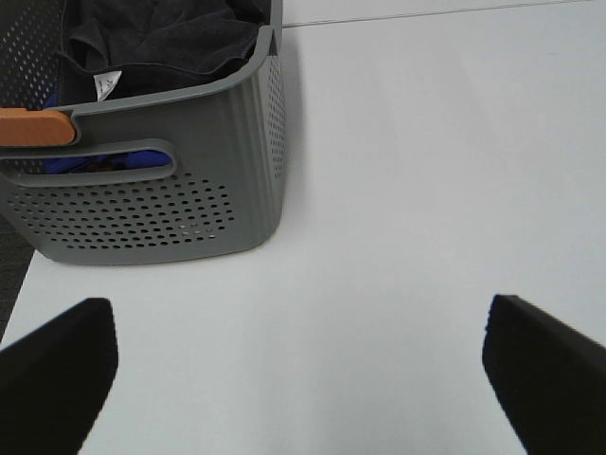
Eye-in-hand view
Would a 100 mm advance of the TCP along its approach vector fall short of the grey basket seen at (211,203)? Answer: Yes
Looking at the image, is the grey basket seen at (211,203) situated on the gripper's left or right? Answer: left
